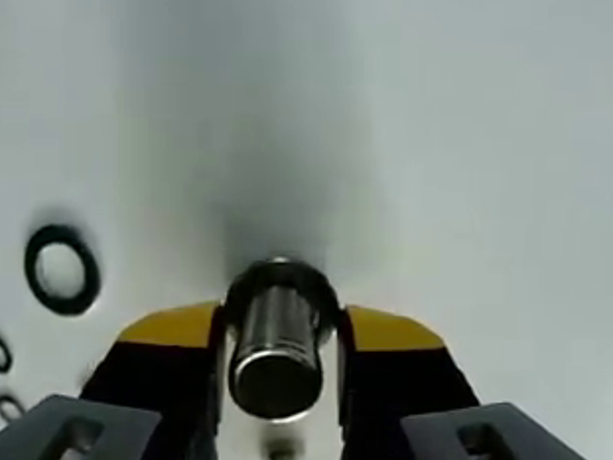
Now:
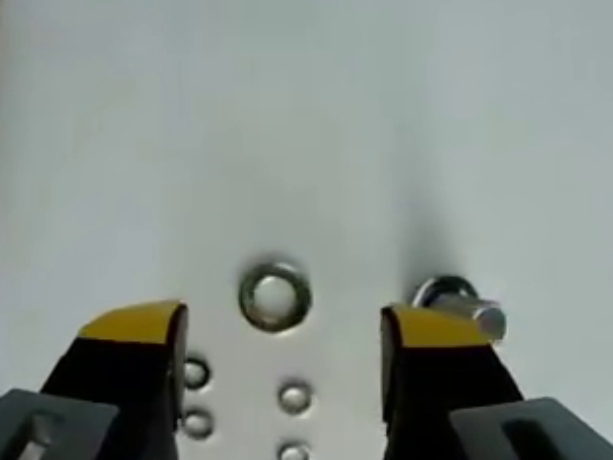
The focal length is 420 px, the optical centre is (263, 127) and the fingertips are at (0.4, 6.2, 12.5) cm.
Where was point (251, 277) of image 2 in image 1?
[34, 244]
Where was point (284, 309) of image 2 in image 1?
[73, 284]
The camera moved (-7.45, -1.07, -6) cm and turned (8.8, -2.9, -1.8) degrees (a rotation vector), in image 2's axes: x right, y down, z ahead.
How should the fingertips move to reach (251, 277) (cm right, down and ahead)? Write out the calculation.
Match in image 1: (34, 244)
Lens distortion: too large to triangulate
Depth by eye ≈ 19.5 cm
Right of the camera ≈ -0.6 cm
Down from the camera ≈ 7.3 cm
Offset = (right, down, depth) - fingertips = (-0.6, 7.3, 19.5) - (0.4, 6.2, 12.5) = (-1.0, 1.1, 7.0) cm
Between the fingers? no
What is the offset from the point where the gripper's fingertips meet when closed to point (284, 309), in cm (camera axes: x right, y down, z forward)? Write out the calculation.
Match in image 1: (73, 284)
Lens distortion: too large to triangulate
Depth by eye ≈ 18.9 cm
Right of the camera ≈ 1.0 cm
Down from the camera ≈ 8.8 cm
Offset = (right, down, depth) - fingertips = (1.0, 8.8, 18.9) - (0.4, 6.2, 12.5) = (0.6, 2.6, 6.4) cm
Between the fingers? no
